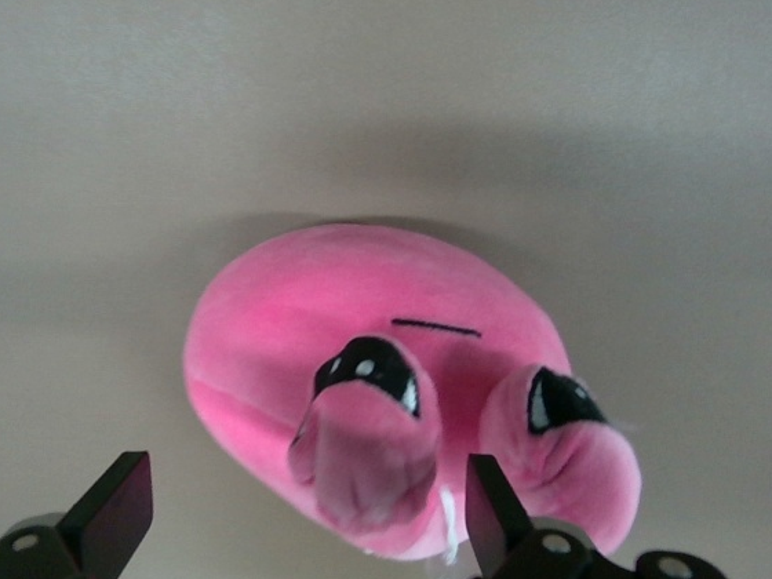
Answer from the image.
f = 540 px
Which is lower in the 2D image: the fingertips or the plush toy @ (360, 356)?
the fingertips

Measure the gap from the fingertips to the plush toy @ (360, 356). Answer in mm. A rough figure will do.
47 mm

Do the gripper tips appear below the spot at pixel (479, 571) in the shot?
no

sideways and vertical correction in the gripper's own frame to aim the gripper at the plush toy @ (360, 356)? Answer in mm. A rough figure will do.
17 mm right / 34 mm up

